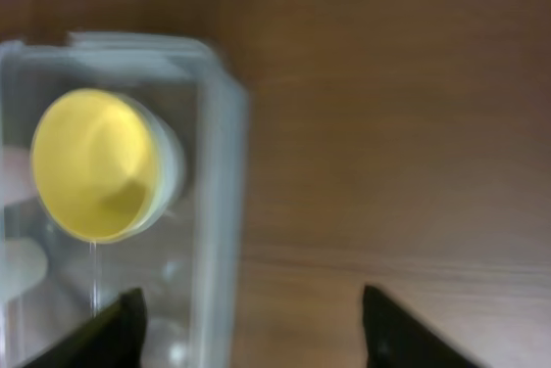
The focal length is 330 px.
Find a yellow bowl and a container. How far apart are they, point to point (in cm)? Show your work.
Yellow bowl: at (96, 168), depth: about 28.8 cm
Container: at (174, 260), depth: about 33.2 cm
Gap across the image: about 10.8 cm
Depth gap = 33.2 - 28.8 = 4.4 cm
Total distance = sqrt(gap across the image^2 + depth gap^2) = sqrt(10.8^2 + 4.4^2) = 11.7 cm
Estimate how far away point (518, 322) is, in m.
0.246
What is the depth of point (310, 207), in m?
0.284
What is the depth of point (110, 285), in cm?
36.0
